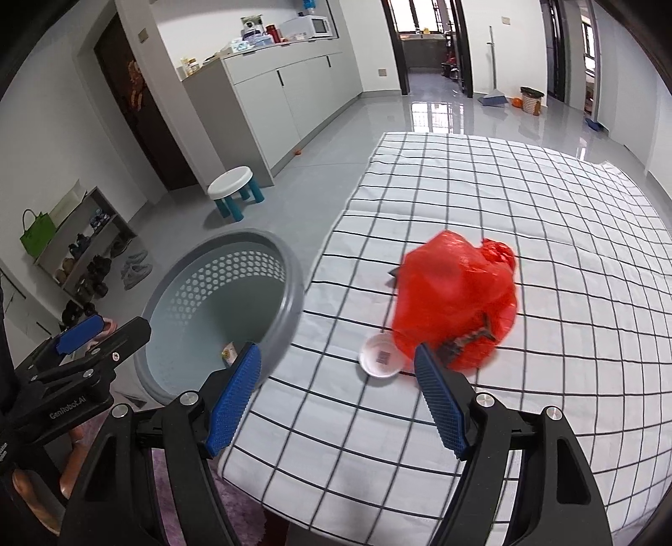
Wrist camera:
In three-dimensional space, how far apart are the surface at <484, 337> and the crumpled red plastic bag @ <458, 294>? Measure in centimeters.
5.1 cm
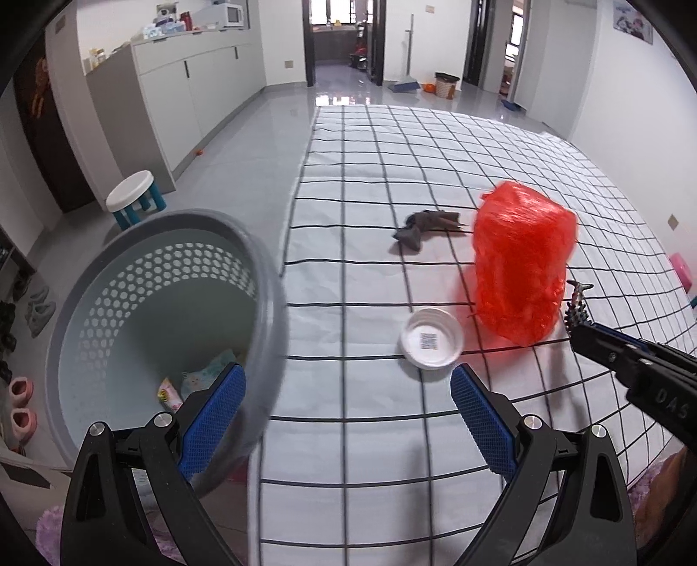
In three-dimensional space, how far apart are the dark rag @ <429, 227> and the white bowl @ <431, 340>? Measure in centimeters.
10.3 cm
